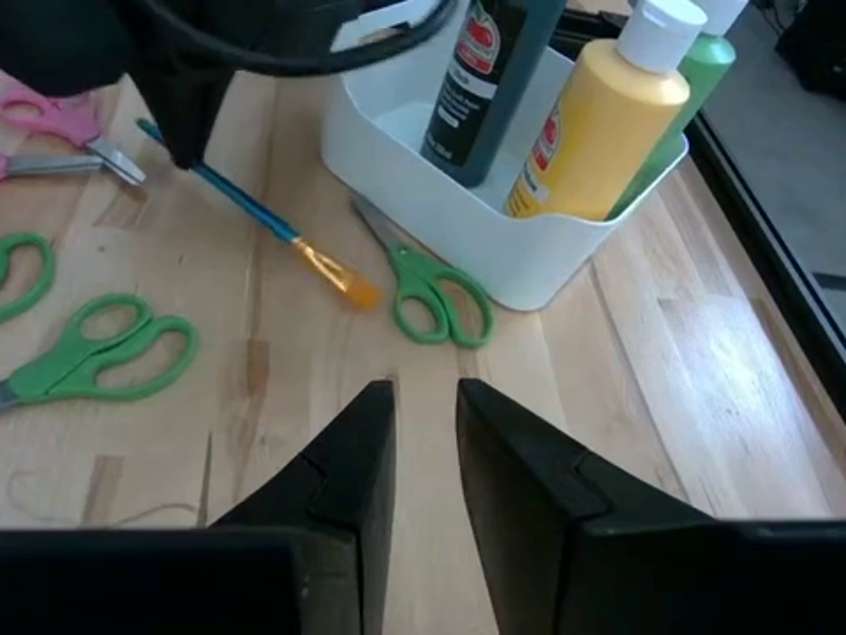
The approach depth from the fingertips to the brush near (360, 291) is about 20.5 centimeters.
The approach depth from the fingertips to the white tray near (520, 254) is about 19.7 centimeters.
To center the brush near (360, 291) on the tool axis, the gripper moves 2.2 centimeters to the left and 4.2 centimeters down.
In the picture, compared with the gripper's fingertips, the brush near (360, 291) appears higher.
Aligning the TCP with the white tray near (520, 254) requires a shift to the right.
